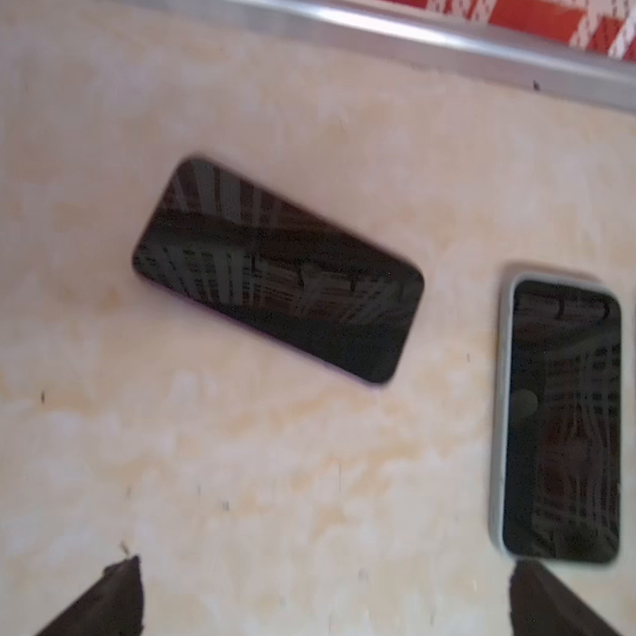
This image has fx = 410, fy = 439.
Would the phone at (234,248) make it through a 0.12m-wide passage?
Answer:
yes
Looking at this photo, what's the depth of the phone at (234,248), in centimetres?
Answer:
21.7
